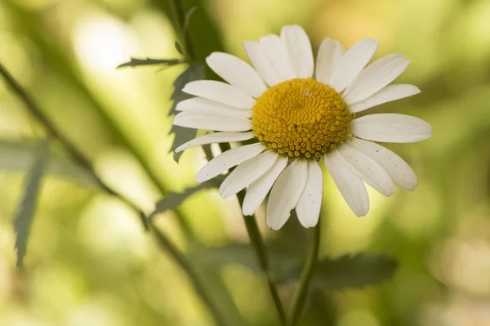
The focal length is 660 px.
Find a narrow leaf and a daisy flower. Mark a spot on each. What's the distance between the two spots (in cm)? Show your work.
Narrow leaf: pixel (30, 200), depth ≈ 13.6 cm
Daisy flower: pixel (303, 123), depth ≈ 11.3 cm
Gap in the image plane ≈ 5.6 cm
Depth gap = 13.6 − 11.3 = 2.3 cm
Total distance = √(gap in the image plane² + depth gap²) = √(5.6² + 2.3²) = 6.1 cm
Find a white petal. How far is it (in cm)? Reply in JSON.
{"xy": [216, 139], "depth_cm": 10.8}
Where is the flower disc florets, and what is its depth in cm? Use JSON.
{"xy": [300, 118], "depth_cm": 11.3}
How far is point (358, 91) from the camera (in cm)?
11.8
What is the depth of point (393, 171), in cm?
10.7
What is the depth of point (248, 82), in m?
0.123
